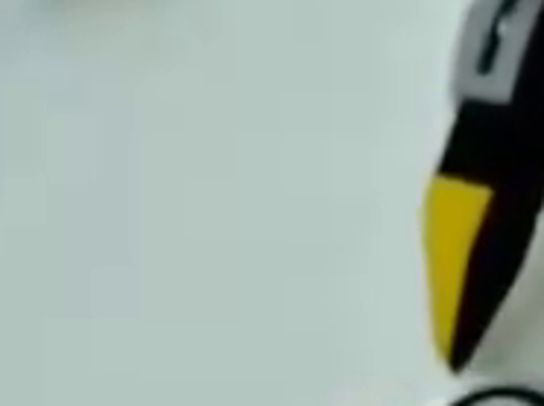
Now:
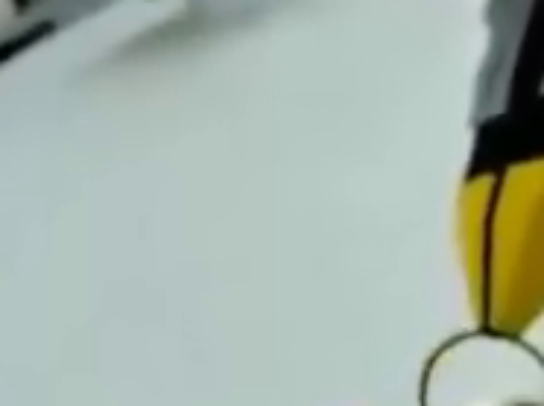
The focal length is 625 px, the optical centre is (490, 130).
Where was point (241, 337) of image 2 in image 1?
[188, 284]
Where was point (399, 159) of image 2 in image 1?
[383, 94]
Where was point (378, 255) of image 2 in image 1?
[357, 197]
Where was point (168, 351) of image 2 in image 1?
[101, 297]
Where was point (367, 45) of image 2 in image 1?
out of view
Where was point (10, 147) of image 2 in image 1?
out of view
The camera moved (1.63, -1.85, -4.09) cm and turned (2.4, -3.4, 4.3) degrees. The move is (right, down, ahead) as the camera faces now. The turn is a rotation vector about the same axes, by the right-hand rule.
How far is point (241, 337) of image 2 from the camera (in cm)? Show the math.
Same point in image 1: (188, 284)
Lens distortion: too large to triangulate
Depth ~ 24.2 cm
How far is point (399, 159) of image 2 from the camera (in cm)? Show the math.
Same point in image 1: (383, 94)
Lens distortion: small
With the camera's turn undone = (383, 94) rotated by (-2.4, 3.4, -4.3) degrees = (420, 127)
Parallax in y = 127 - 159 = -32 px
Pixels from centre = 127 - 130 = -3 px
Depth = (focal length * move down - pixels from centre * move ahead) / parallax = (625 * (-1.85) - (-3) * (-4.09)) / (-32) = (-1156.25 - 12.27) / (-32) = -1168.52 / (-32) = 36.5 cm
